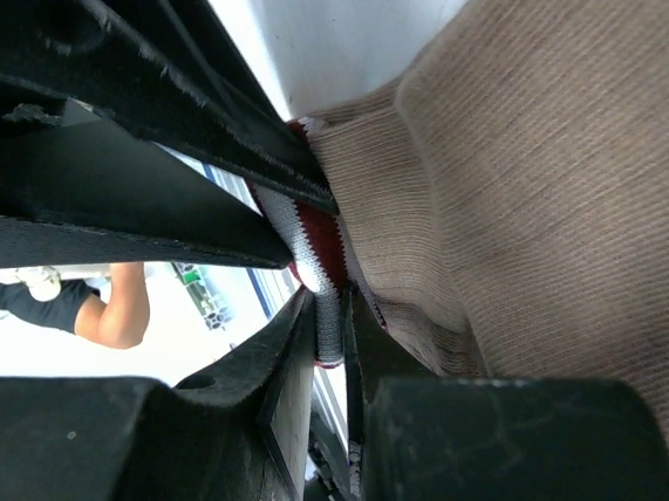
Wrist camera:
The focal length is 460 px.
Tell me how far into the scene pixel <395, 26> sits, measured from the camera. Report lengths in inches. 4 in.
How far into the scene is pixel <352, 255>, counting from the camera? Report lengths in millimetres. 138 mm.
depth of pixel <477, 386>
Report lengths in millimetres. 34 mm.
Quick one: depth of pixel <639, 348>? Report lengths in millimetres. 73 mm.
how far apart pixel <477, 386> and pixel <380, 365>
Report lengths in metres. 0.05 m.
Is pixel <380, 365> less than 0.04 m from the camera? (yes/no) No.
